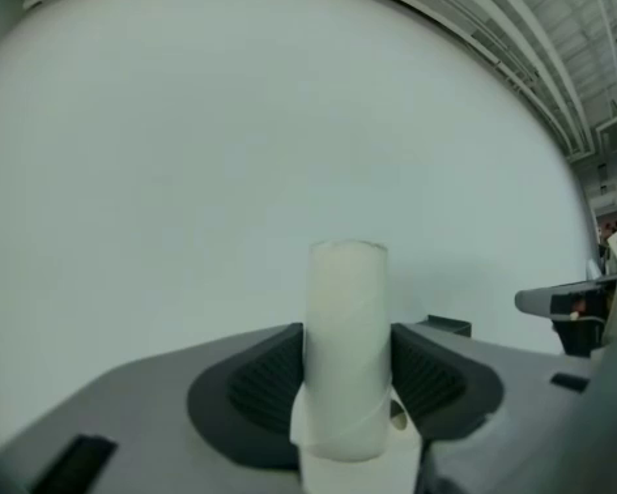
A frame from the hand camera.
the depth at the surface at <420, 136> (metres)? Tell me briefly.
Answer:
The range from the camera to the surface at <420, 136> is 0.331 metres.
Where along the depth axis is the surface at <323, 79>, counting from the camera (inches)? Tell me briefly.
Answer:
In camera coordinates, the surface at <323, 79> has a depth of 12.3 inches.
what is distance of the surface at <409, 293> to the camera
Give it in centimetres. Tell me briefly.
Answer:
The surface at <409, 293> lies at roughly 28.3 centimetres from the camera.
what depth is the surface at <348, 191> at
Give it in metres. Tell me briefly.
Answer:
From where the picture was taken, the surface at <348, 191> is about 0.283 metres away.
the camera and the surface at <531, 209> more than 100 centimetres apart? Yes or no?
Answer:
No
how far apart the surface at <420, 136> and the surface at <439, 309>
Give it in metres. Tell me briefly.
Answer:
Measured point to point, the surface at <420, 136> and the surface at <439, 309> are 0.351 metres apart.
